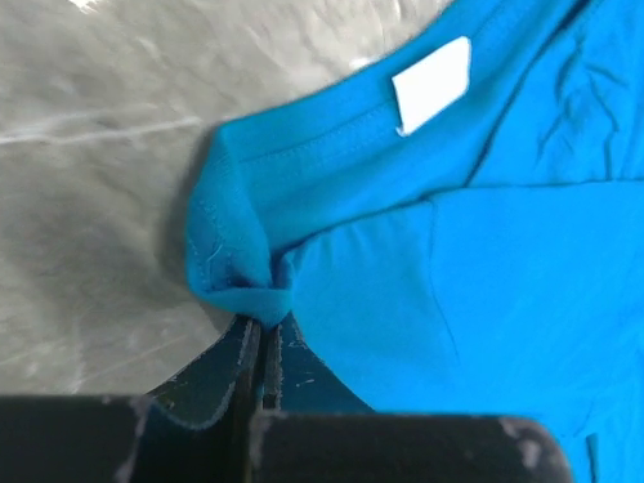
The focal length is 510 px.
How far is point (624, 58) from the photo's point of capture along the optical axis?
216mm

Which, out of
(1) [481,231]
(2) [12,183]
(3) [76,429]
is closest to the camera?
(3) [76,429]

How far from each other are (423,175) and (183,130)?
8.7 centimetres

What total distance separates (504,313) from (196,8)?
0.19 metres

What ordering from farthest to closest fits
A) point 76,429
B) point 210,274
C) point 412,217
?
point 412,217 → point 210,274 → point 76,429

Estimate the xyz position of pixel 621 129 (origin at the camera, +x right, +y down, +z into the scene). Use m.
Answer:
(0.132, -0.050, 0.231)

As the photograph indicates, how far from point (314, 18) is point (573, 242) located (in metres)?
0.18

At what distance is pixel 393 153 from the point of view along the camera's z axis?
16.8 centimetres

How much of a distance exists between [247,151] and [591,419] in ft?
1.04

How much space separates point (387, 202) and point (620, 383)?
266mm

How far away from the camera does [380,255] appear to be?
7.13 inches

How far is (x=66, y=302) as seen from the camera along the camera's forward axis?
0.13m

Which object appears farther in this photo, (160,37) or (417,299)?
(417,299)

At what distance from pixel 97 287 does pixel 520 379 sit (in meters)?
0.22

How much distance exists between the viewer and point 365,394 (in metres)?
0.20

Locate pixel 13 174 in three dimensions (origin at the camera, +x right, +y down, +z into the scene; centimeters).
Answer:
(-7.0, -1.5, 11.0)

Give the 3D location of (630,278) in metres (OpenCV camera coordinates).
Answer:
(0.175, 0.021, 0.295)

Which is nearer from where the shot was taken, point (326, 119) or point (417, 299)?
point (326, 119)

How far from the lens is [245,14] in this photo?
0.413ft

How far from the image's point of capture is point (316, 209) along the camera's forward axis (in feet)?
0.52

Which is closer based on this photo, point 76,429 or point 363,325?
point 76,429

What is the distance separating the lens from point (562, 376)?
0.29 meters

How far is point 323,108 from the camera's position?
14.9cm
